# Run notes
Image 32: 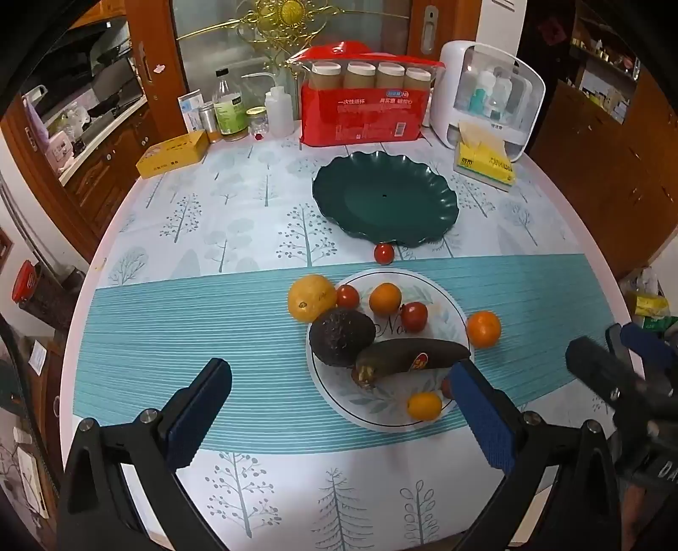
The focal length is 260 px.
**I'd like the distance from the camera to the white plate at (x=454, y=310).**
31.5 centimeters.

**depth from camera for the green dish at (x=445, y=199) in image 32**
40.0 centimeters.

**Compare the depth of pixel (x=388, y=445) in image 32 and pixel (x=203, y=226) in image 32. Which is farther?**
Pixel (x=203, y=226) in image 32.

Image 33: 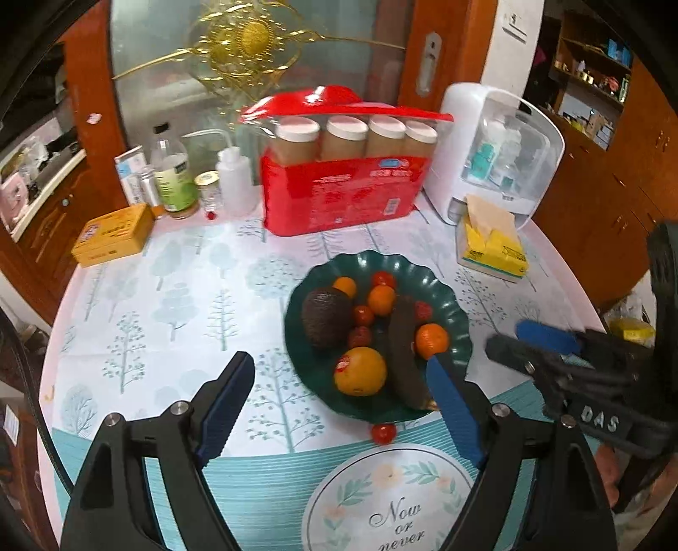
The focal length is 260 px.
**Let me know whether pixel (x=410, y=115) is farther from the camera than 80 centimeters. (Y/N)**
N.

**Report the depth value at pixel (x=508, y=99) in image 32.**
41.0 centimeters.

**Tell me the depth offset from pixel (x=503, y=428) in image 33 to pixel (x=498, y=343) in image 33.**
7.7 centimeters.

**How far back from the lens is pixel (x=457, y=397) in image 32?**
9.7 centimeters.

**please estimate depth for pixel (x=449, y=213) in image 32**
38.2 centimeters.

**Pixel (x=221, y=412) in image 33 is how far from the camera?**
7.9 centimeters.

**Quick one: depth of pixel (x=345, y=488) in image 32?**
20.7 centimeters.

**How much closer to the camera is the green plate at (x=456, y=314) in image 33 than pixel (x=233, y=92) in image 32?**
12.3 centimeters.

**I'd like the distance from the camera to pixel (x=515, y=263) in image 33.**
37.9 centimeters.

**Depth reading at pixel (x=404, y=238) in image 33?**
45.1 centimeters.

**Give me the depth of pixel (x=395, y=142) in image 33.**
33.5 centimeters.

